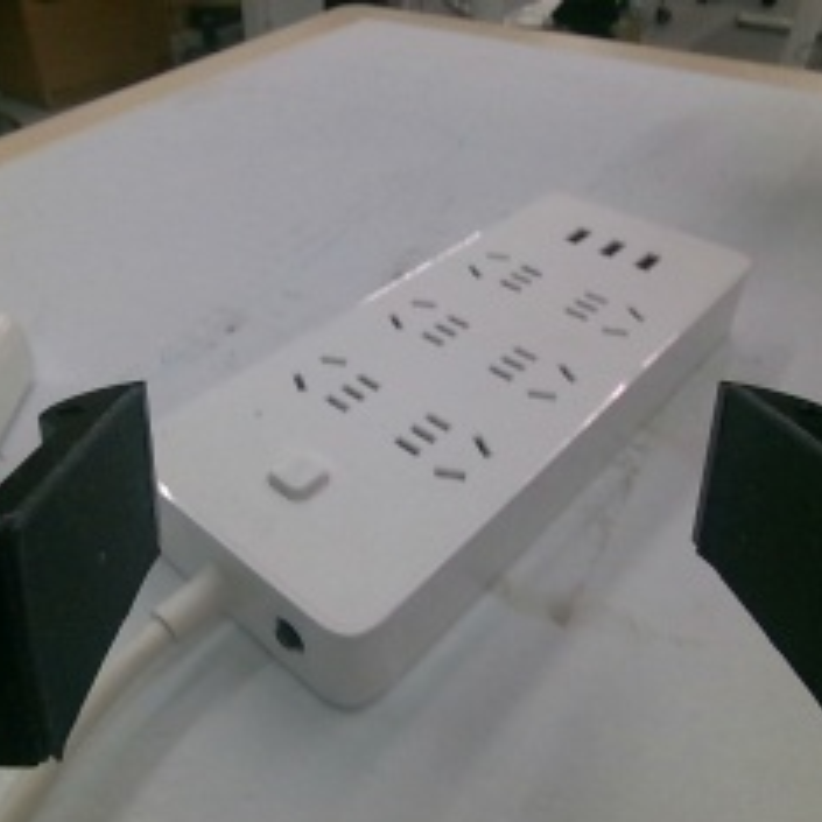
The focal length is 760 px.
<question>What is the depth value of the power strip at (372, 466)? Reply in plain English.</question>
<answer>That's 19.3 centimetres.</answer>
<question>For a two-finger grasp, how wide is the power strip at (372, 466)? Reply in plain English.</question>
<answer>8.9 centimetres or so.</answer>
